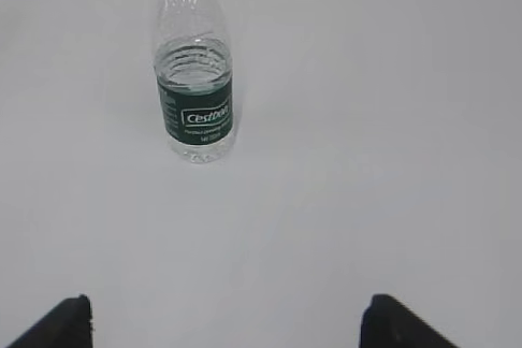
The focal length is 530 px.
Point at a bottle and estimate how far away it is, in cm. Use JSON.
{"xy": [193, 72], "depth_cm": 38.4}
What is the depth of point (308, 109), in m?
0.490
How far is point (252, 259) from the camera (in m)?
0.392
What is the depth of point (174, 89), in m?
0.394
